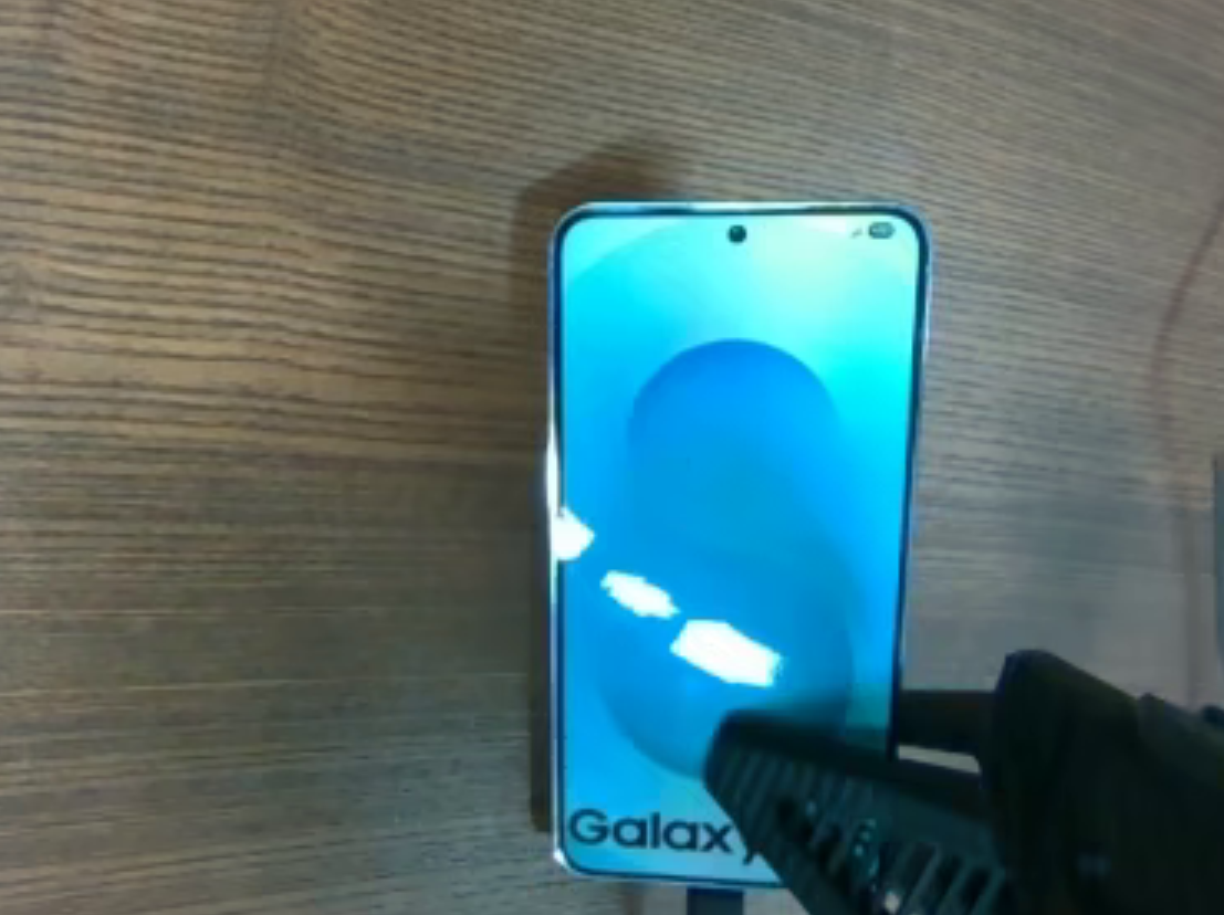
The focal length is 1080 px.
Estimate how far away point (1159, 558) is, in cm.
31.3
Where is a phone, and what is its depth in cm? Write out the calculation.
Position in the image: (734, 309)
Endpoints: (550, 542), (905, 548)
Apparent size = √((905 − 550)² + (548 − 542)²) = 355 px
Actual size ≈ 6.7 cm
Distance from the camera = focal length × actual size / apparent size = 1080 × 6.7 / 355 = 20.4 cm
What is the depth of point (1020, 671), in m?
0.091
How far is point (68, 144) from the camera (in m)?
0.174
